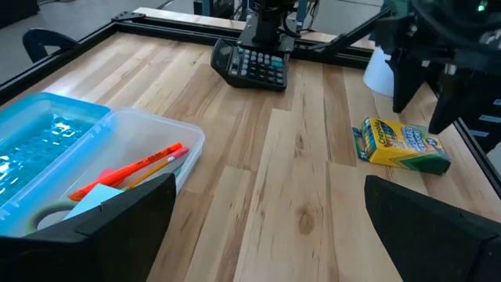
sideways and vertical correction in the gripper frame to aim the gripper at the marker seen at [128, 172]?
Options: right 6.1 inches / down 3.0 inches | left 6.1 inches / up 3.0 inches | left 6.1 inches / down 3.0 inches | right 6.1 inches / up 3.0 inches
left 6.1 inches / down 3.0 inches
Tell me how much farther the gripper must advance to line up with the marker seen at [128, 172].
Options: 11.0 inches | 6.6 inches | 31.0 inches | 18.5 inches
6.6 inches
